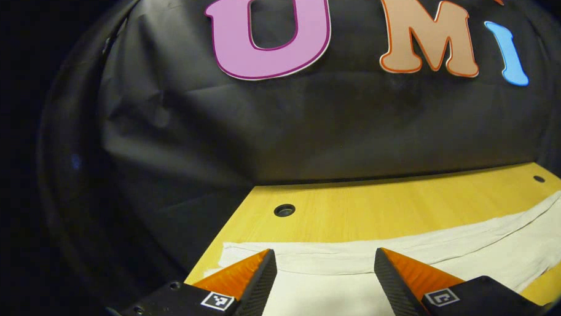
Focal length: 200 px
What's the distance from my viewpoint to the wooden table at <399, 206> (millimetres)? 334 mm.
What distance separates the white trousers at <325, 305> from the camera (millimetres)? 170 mm.
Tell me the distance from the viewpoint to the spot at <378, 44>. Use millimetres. 297 mm.
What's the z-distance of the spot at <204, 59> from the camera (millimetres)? 368 mm.
